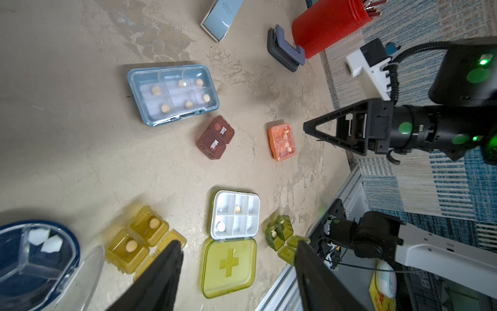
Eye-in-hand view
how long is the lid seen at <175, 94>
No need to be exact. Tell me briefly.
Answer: Best guess, 4 inches.
